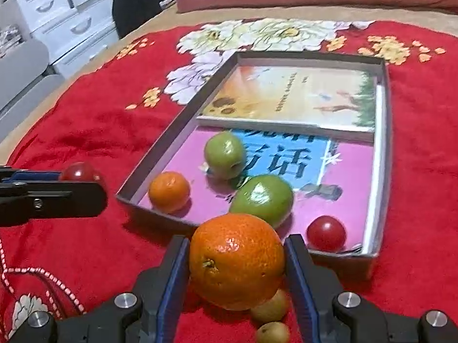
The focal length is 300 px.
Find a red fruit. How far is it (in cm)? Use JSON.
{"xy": [327, 234], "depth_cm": 20.0}
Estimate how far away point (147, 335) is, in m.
0.067
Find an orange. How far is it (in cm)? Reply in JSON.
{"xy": [237, 256], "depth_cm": 10.3}
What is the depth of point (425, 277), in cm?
17.6
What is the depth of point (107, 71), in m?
0.562
